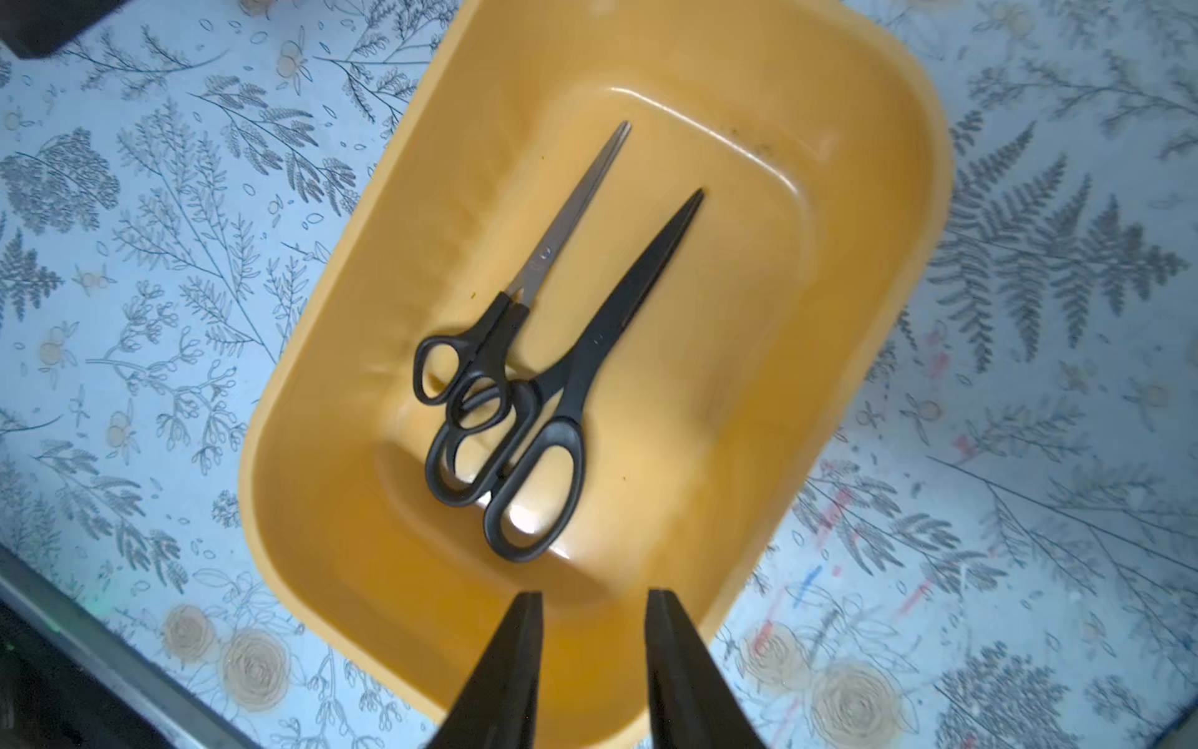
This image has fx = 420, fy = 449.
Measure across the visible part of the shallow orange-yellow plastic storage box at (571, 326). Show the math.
Physical size ≈ 16.3 cm
Edge pixels: (355, 211), (815, 456)
Size in pixels = √((815 − 355)² + (456 − 211)²) = 521 px
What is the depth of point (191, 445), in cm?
21.9
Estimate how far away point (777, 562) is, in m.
0.190
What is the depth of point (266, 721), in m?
0.215
